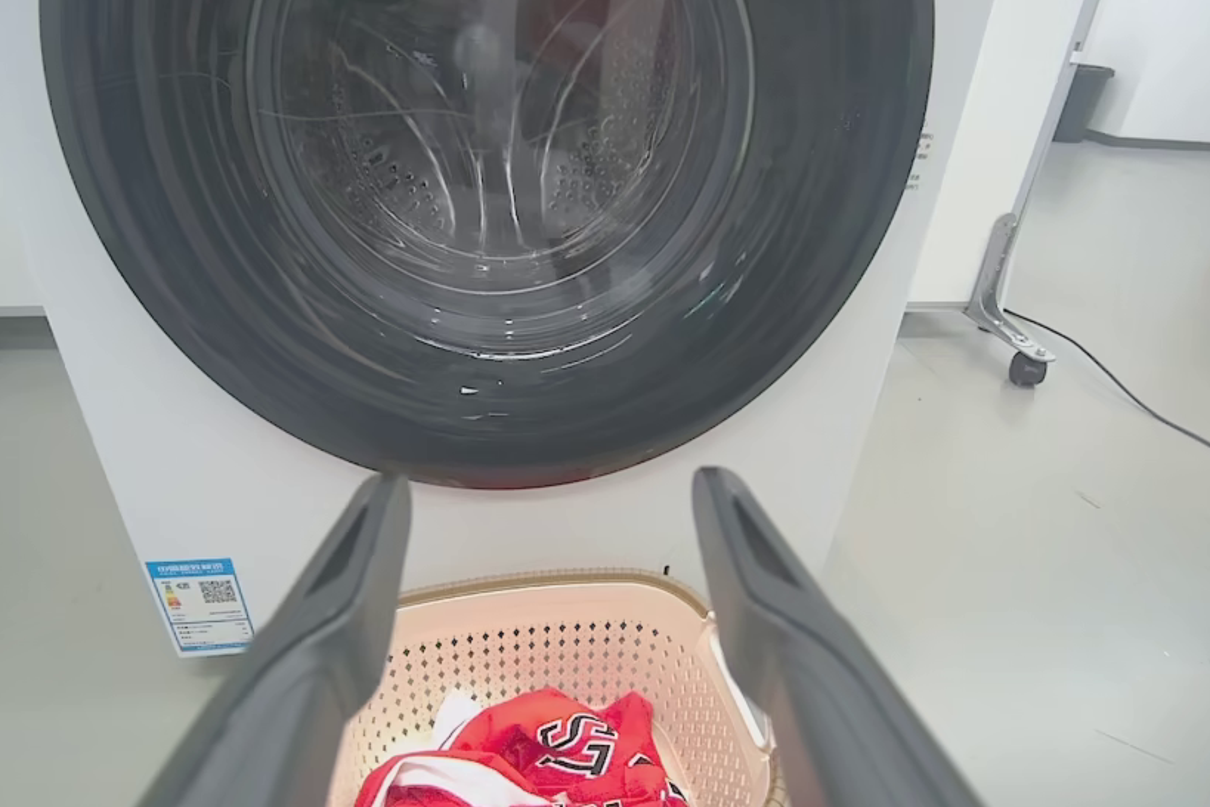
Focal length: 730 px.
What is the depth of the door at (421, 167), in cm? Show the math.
True size ≈ 46.2 cm
Edges: (68, 167), (910, 167)
Apparent size = 910 − 68 = 842 px
Distance from the camera = focal length × true size / apparent size = 730 × 46.2 / 842 = 40.1 cm
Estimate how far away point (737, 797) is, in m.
0.440
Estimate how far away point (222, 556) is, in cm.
55.5
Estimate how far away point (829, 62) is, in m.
0.398
